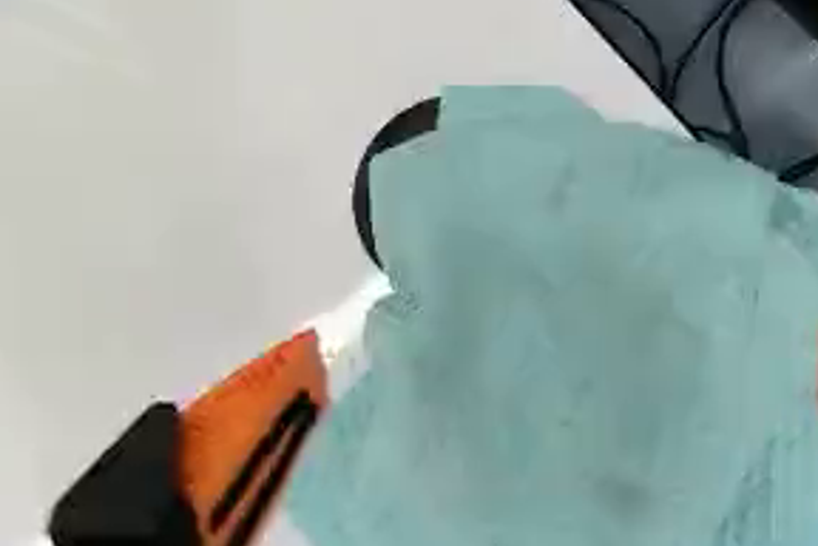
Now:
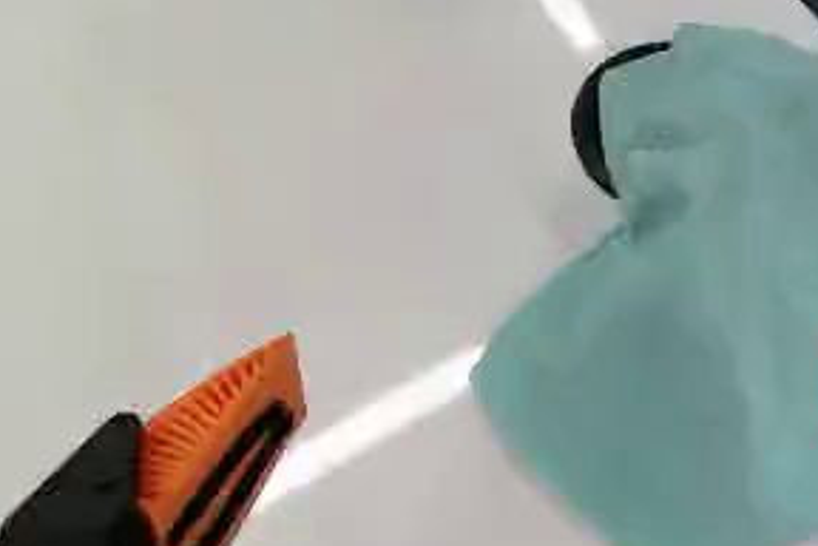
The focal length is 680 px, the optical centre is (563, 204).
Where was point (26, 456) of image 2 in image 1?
out of view
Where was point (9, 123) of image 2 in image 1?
out of view
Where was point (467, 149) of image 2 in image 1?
[249, 254]
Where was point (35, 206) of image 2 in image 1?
out of view
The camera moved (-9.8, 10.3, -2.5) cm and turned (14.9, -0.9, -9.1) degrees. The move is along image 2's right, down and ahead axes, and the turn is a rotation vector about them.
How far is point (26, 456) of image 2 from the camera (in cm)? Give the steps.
In image 1: out of view, so can't triangulate
Depth ≈ 26.6 cm
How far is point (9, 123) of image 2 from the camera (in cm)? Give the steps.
In image 1: out of view, so can't triangulate
Depth ≈ 32.8 cm
